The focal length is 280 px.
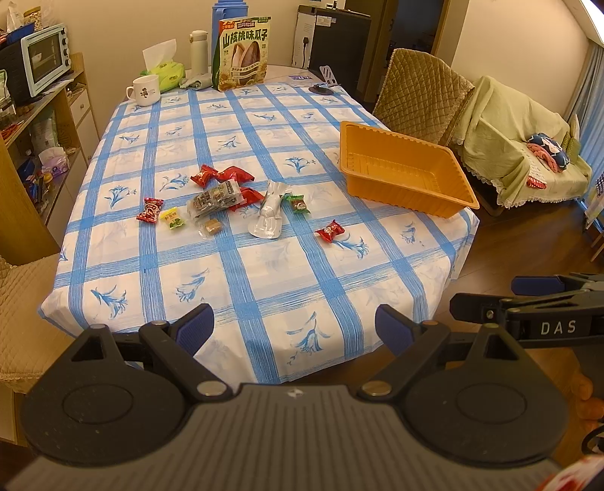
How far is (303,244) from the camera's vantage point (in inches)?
16.42

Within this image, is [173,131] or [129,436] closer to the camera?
[129,436]

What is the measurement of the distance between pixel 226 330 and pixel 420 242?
34.2 centimetres

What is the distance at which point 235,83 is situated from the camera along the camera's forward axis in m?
0.814

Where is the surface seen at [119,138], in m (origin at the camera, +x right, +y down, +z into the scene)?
(-0.442, -0.255, 0.581)

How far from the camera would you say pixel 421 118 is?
1.033 meters

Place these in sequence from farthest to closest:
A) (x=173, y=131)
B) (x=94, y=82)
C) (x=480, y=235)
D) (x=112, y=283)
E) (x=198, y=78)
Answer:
1. (x=480, y=235)
2. (x=94, y=82)
3. (x=198, y=78)
4. (x=173, y=131)
5. (x=112, y=283)

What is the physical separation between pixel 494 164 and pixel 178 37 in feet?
7.330

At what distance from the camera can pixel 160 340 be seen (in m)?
0.080

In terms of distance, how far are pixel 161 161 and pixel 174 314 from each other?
351mm

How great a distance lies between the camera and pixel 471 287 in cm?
135.2

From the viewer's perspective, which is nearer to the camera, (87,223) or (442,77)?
(87,223)

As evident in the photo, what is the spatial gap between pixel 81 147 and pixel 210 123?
1.034 m

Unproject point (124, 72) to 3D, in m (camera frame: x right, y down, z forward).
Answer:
(-0.952, -0.930, 1.158)

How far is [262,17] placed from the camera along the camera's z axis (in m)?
0.687

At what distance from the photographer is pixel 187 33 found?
1.127 meters

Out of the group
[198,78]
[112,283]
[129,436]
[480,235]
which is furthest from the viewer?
[480,235]

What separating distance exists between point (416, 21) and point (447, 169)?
311.0 centimetres

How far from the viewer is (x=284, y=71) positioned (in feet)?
3.299

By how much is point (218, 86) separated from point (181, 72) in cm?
17.4

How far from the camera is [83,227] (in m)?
0.389

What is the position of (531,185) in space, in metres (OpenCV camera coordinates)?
(1.768, -0.400, 1.521)
